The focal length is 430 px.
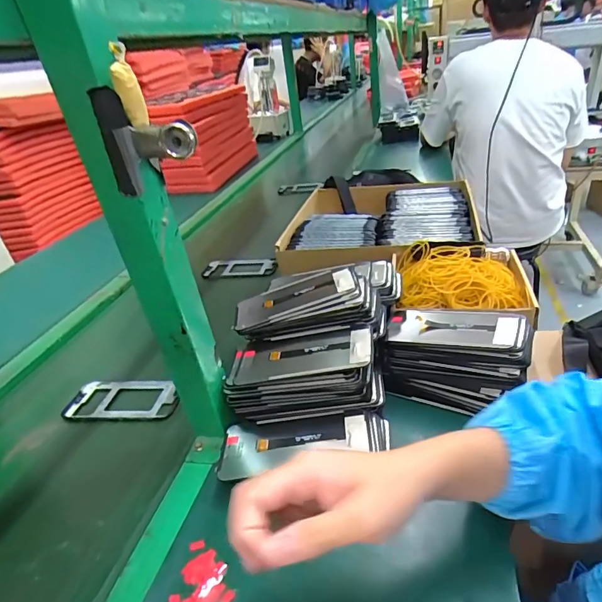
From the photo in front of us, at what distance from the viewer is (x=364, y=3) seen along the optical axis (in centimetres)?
180.8

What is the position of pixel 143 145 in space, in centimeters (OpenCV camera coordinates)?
(-12.2, -12.0, 35.8)

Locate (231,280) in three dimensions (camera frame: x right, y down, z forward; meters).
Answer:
(-0.145, -0.040, 0.938)

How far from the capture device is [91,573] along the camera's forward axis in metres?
0.413

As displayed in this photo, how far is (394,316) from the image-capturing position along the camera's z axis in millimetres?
566

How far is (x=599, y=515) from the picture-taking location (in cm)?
32.5

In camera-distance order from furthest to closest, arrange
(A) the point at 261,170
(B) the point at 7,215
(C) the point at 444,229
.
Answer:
(B) the point at 7,215, (A) the point at 261,170, (C) the point at 444,229

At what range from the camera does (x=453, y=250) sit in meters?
0.640

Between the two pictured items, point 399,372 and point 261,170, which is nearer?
point 399,372

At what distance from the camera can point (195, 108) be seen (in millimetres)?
1487

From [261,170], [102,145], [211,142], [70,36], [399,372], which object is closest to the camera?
[70,36]

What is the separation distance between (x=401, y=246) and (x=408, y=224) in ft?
0.395

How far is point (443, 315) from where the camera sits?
20.86 inches

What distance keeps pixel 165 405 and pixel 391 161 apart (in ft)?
4.818

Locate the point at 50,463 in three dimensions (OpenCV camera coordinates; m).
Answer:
(-0.306, 0.200, 0.542)

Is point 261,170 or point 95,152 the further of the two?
point 261,170

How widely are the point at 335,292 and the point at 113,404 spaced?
35.9 centimetres

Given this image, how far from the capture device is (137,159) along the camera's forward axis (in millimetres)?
355

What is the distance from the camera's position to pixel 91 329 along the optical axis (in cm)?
105.3

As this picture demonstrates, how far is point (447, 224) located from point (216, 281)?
0.487m

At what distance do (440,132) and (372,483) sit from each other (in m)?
1.601

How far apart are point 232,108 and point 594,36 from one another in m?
1.742

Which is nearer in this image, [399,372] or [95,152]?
[95,152]
